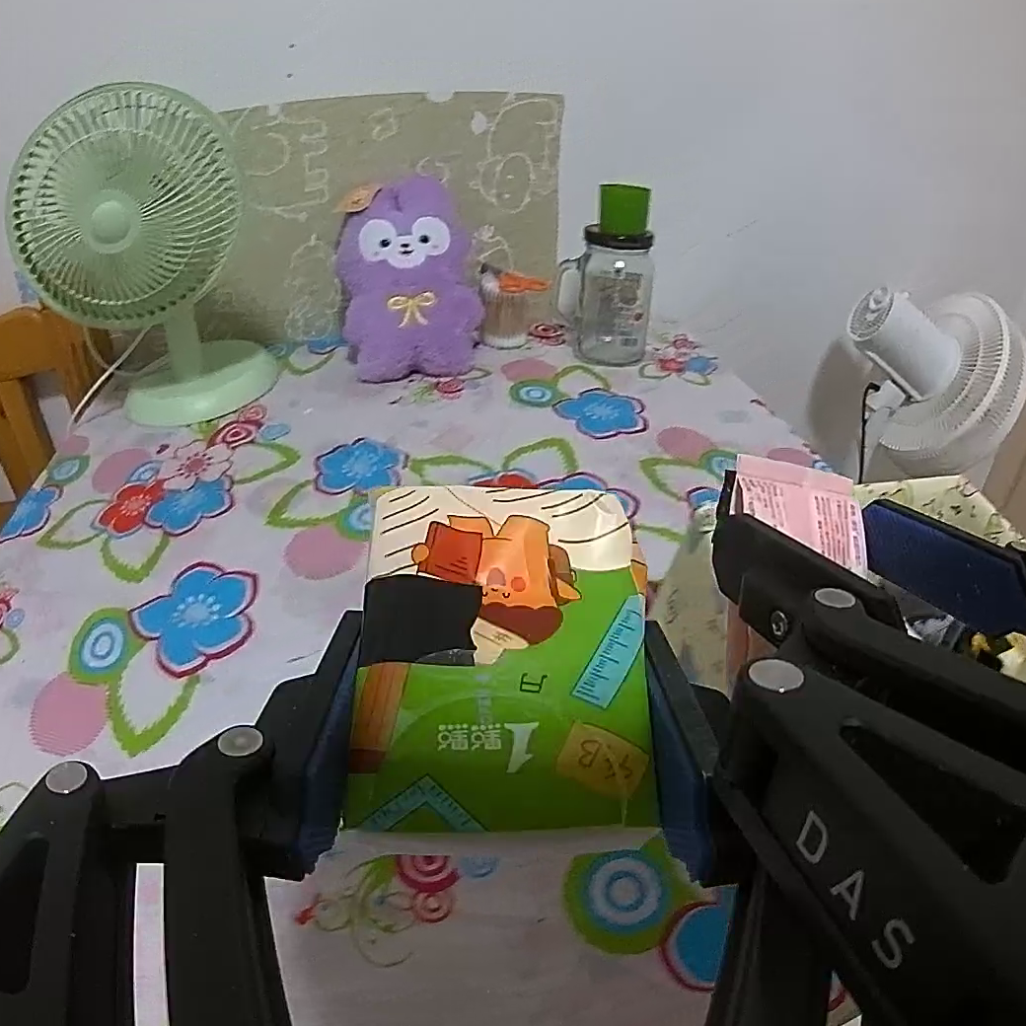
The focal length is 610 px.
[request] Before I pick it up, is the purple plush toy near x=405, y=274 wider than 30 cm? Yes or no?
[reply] no
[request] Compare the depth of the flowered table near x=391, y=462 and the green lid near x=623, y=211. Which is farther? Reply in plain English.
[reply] Of the flowered table near x=391, y=462 and the green lid near x=623, y=211, the one sitting further away is the green lid.
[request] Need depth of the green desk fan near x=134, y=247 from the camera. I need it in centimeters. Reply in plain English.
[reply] From the viewpoint of this photo, the green desk fan near x=134, y=247 is 39 cm away.
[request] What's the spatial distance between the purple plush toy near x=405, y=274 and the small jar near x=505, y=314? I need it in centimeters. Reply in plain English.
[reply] The segment joining the purple plush toy near x=405, y=274 and the small jar near x=505, y=314 has a length of 13 cm.
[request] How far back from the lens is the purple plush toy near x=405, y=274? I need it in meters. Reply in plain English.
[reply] The purple plush toy near x=405, y=274 has a depth from the camera of 0.57 m.
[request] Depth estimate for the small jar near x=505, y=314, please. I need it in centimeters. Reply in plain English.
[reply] Looking through the camera, the small jar near x=505, y=314 is about 64 cm away.
